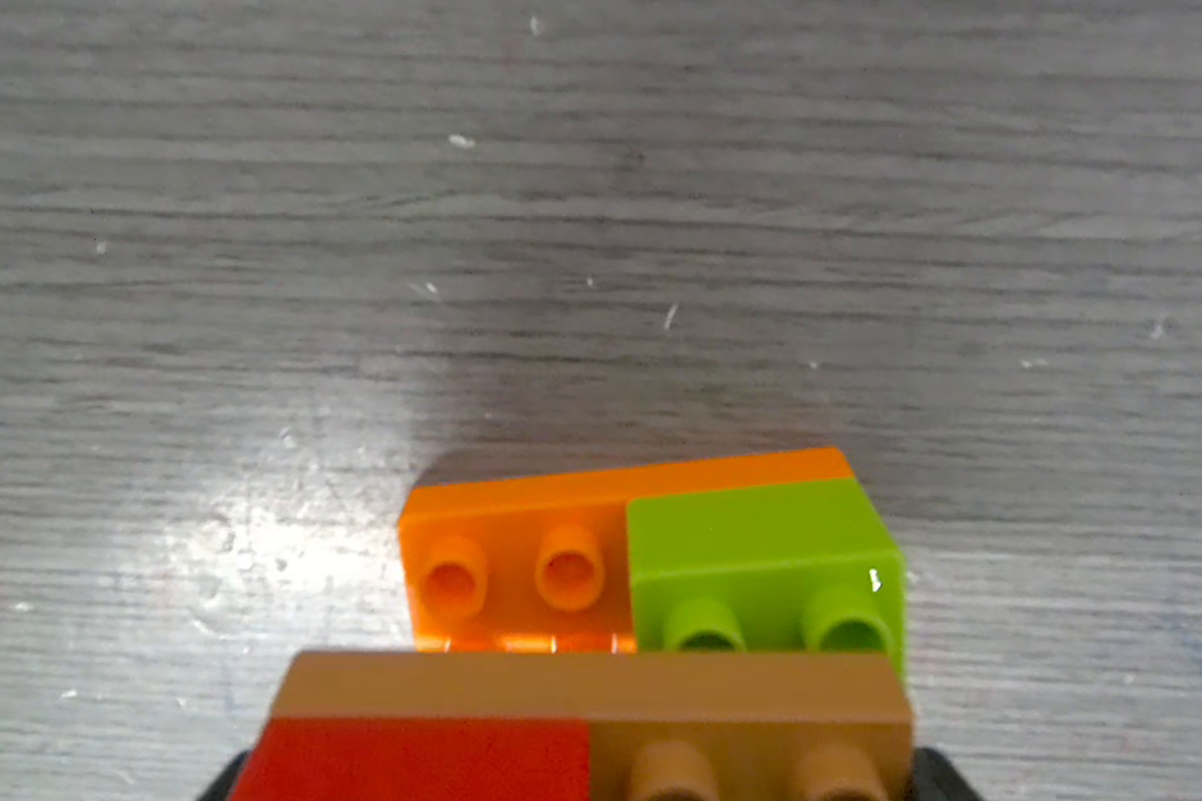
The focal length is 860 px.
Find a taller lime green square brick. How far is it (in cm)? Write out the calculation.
Pixel: (763, 569)
Edges: (630, 572), (903, 572)
Span in pixels = 903 - 630 = 273 px
Actual span ≈ 3.1 cm
Distance from the camera = focal length * actual span / span in pixels = 860 * 3.1 / 273 = 9.8 cm
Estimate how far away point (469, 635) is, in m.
0.113
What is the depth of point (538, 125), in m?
0.113
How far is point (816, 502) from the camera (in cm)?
10.9
